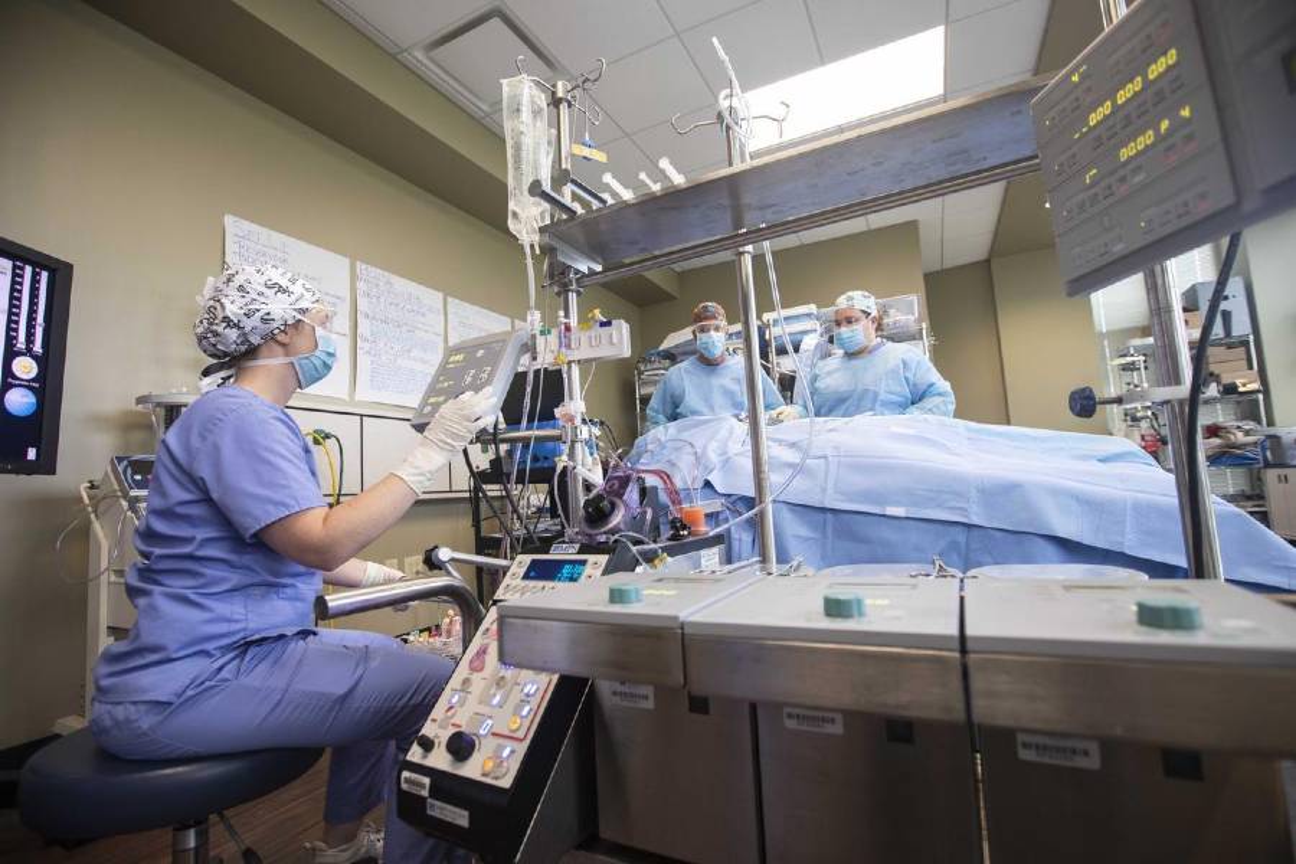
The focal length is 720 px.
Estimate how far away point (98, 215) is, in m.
2.209
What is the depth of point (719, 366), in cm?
294.6
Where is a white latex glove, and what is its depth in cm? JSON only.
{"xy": [445, 438], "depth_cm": 142.2}
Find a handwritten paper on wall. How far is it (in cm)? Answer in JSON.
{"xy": [314, 274], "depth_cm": 286.2}
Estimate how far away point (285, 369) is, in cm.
139.5
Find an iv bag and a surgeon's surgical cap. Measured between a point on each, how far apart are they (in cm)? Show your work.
Iv bag: at (526, 154), depth ~ 149.9 cm
Surgeon's surgical cap: at (249, 308), depth ~ 132.9 cm
Gap in the image plane ~ 59.8 cm
Depth gap = 149.9 - 132.9 = 17.0 cm
Total distance = sqrt(gap in the image plane**2 + depth gap**2) = sqrt(59.8**2 + 17.0**2) = 62.2 cm
